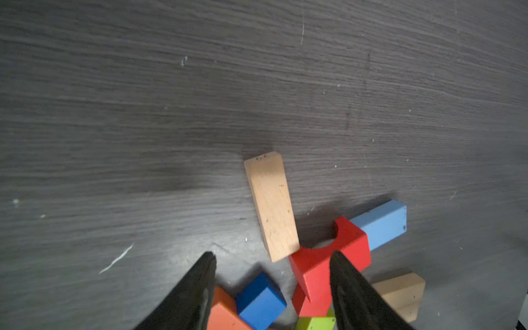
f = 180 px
- horizontal and vertical gripper correction for the orange block at (x=224, y=320): Left 3.2 cm, down 7.1 cm
- the light blue block at (x=384, y=222) ahead of fingertips along the approach axis: 6.5 cm
- tool tip to the orange block at (x=224, y=320) along axis: 0.9 cm
- the light blue block at (x=384, y=222) L/R of the fingertips: Right
